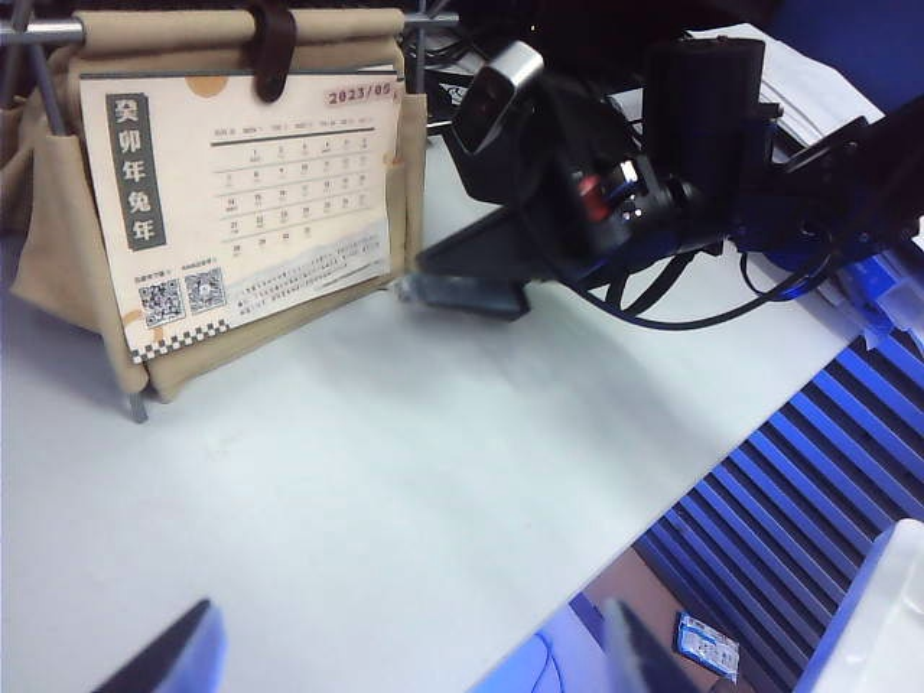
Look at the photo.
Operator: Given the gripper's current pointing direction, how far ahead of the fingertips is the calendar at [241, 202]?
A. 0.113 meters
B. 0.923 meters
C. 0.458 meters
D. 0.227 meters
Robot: D. 0.227 meters
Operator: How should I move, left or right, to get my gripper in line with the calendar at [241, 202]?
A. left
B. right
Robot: A. left
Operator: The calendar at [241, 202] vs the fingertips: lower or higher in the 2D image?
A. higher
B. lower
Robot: A. higher
